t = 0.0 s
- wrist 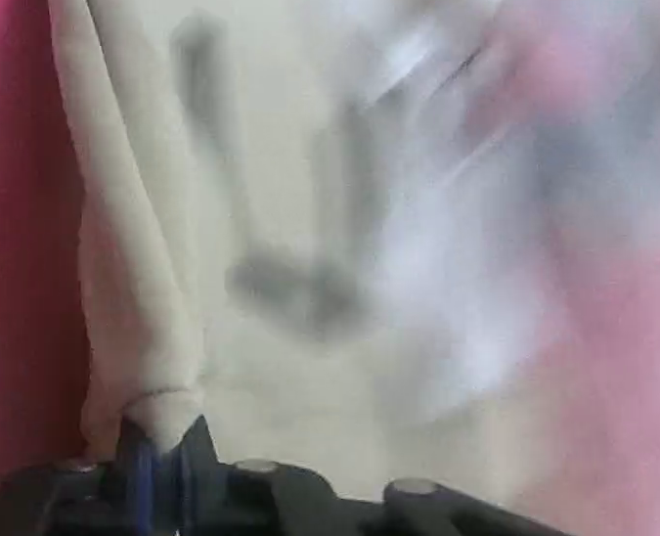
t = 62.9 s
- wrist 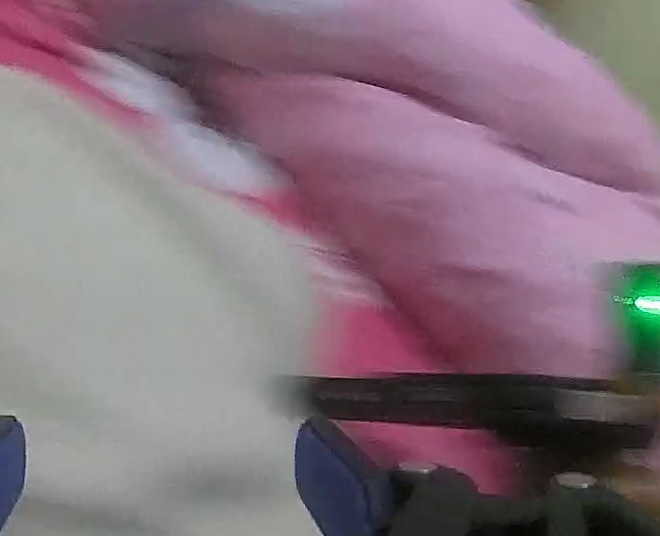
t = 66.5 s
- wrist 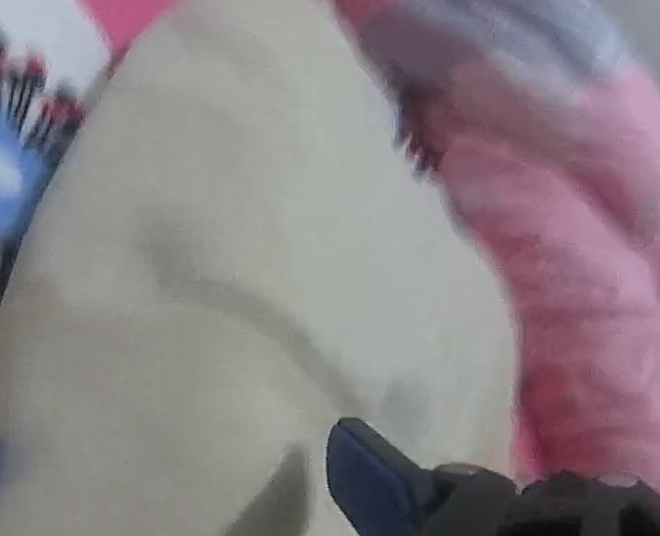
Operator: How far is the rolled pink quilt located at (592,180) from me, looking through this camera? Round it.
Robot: 23in
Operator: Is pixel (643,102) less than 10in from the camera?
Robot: nope
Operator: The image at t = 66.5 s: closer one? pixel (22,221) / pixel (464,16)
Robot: pixel (22,221)
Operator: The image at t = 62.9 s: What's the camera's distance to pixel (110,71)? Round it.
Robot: 22in
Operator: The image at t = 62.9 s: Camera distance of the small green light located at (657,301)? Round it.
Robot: 12in
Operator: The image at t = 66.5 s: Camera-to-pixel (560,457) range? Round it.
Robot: 20in
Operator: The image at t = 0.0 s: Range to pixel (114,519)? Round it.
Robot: 4in
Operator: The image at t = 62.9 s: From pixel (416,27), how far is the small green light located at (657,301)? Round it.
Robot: 13in
